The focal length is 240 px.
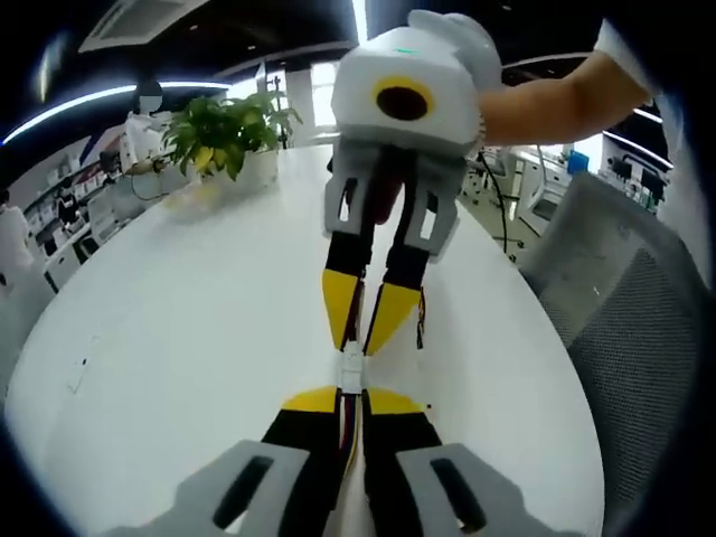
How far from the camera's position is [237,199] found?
55.7 centimetres

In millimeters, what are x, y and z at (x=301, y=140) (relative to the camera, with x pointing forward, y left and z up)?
(4040, 1067, 2719)

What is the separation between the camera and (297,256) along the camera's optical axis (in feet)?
1.013

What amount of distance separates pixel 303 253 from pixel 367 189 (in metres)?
0.201

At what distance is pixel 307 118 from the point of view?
3821mm

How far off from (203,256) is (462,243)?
0.409 meters

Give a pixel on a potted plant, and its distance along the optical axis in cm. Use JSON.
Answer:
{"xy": [229, 132], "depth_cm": 43.5}

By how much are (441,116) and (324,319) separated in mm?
187

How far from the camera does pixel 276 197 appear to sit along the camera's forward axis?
0.533 metres

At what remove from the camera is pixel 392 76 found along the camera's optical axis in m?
0.071

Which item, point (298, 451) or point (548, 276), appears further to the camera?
point (548, 276)

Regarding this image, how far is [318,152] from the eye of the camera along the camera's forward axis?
3.807 feet

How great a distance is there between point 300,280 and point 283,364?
4.40 inches

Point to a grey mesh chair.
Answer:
[638, 326]

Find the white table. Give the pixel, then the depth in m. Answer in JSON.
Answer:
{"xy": [168, 336], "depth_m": 0.197}

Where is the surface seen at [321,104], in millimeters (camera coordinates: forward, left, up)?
(3697, 660, 3390)

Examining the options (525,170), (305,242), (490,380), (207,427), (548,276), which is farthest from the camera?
(525,170)

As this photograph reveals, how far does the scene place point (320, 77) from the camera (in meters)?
3.402

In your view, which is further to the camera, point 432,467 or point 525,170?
point 525,170

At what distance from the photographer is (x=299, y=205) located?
46.9cm
